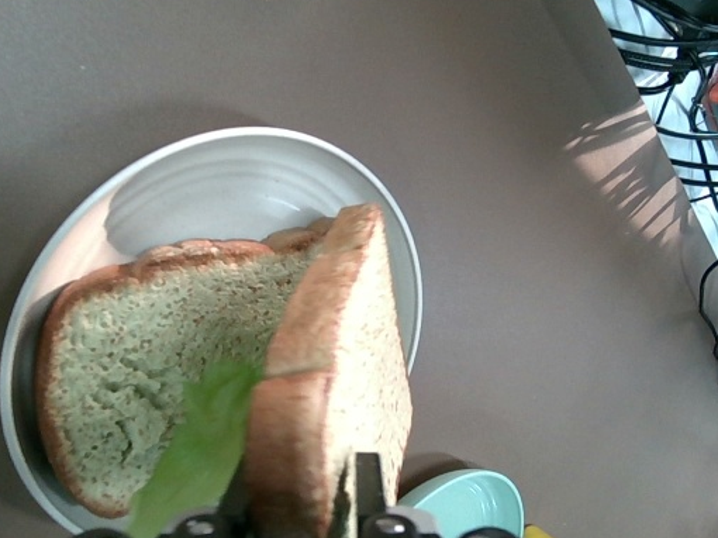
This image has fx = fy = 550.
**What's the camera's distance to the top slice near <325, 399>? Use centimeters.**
12.8 cm

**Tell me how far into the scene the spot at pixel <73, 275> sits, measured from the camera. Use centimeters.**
20.3 cm

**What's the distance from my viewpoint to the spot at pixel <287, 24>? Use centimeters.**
24.5 cm

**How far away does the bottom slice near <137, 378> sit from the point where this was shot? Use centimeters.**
21.6 cm

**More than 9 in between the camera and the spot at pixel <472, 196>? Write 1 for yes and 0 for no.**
1

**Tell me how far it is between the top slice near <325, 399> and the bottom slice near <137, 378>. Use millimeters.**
121 mm

